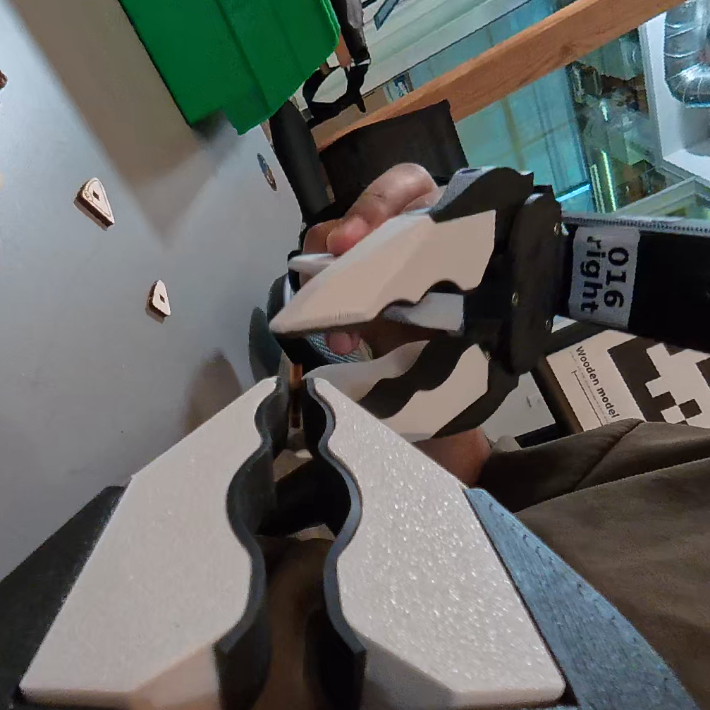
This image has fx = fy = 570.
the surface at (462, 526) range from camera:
3.4 inches.
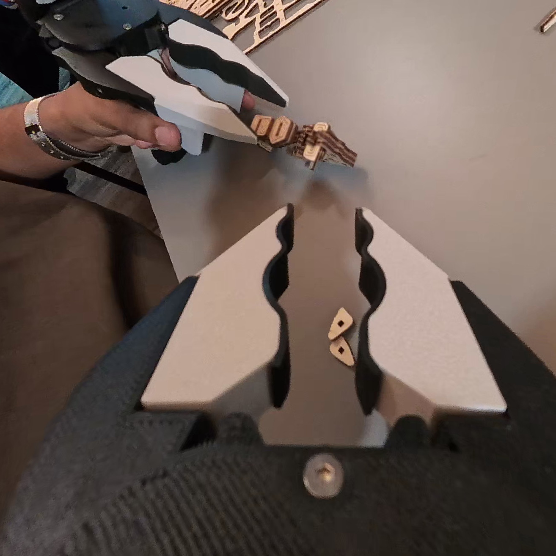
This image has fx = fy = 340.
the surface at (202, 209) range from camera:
11.8 inches.
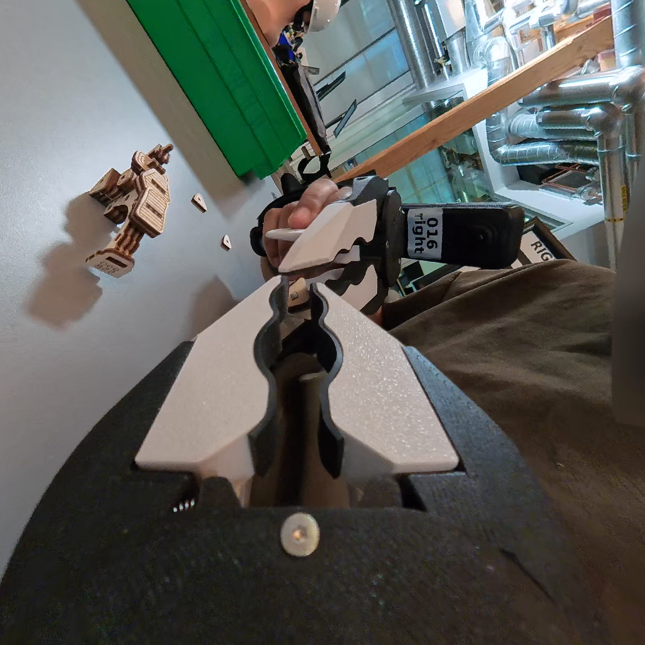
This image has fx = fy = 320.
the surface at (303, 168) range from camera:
71.8 inches.
